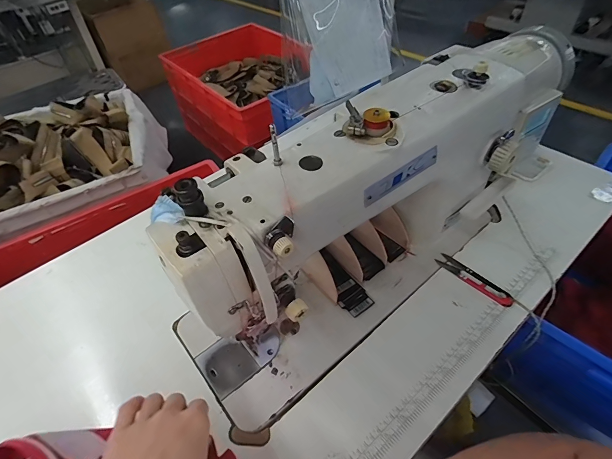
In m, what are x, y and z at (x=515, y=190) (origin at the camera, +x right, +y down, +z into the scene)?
(0.365, -0.068, 0.626)

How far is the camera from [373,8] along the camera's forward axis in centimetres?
67.3

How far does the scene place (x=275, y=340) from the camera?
43.8 centimetres

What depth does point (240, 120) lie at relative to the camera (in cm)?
151.8

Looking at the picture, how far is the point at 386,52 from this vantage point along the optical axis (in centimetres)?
71.6

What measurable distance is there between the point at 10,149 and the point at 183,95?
104.5cm

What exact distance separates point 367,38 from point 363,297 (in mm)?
525

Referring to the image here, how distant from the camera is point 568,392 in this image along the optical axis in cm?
53.8

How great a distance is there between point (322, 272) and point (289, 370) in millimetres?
125

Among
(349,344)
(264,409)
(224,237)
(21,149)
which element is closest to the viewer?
(224,237)

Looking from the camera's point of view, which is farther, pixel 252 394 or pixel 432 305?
pixel 432 305

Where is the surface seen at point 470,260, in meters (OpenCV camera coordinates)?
(0.229, 0.044, 0.498)

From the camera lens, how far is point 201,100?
181.4cm

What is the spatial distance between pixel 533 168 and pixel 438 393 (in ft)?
1.503

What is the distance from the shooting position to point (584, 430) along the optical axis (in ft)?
1.909

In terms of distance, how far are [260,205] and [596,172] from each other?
637 millimetres

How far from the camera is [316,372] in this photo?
1.354 ft

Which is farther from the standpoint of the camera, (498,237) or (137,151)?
(137,151)

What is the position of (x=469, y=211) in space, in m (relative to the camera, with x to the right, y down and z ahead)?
(0.219, -0.025, 0.479)

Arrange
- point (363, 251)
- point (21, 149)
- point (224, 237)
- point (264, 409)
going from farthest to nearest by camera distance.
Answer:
point (21, 149)
point (363, 251)
point (264, 409)
point (224, 237)

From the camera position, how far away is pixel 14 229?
1029 millimetres

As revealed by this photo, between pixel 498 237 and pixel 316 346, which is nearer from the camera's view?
pixel 316 346

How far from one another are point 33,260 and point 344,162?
111.8 centimetres
